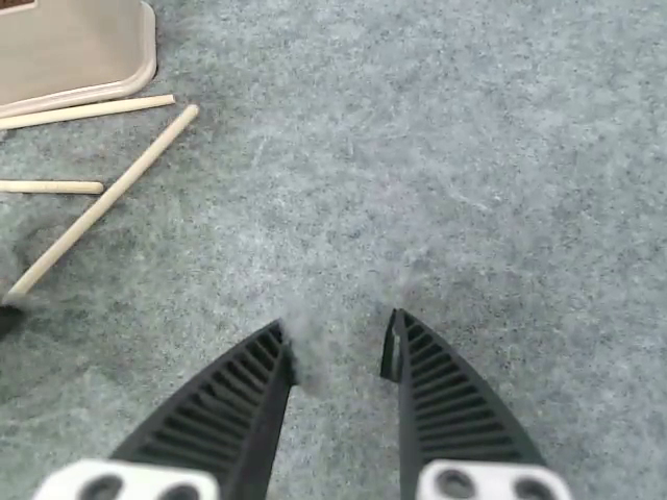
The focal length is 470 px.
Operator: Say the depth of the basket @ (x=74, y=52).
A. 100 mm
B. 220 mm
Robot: B.
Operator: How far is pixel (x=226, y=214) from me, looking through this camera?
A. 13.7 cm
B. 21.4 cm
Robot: B.
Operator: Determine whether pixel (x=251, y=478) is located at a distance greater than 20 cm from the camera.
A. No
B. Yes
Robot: A.
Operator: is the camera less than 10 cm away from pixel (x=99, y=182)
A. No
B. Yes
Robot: A.
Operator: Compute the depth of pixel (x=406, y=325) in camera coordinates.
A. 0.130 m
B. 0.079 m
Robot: A.
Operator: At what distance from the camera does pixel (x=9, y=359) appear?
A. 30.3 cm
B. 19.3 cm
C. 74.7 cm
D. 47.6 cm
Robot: B.
